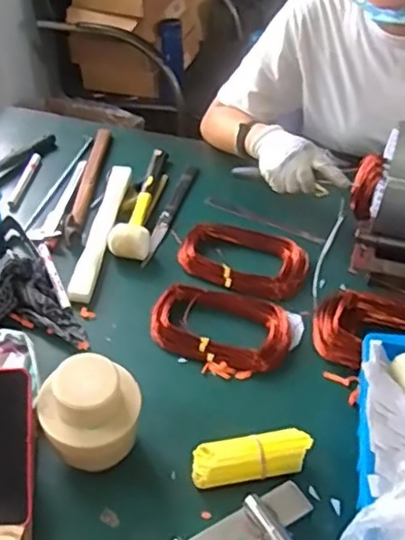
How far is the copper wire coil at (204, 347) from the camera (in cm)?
84.1
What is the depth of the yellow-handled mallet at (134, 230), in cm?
104.4
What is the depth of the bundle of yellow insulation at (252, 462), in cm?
69.6
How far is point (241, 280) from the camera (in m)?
0.91
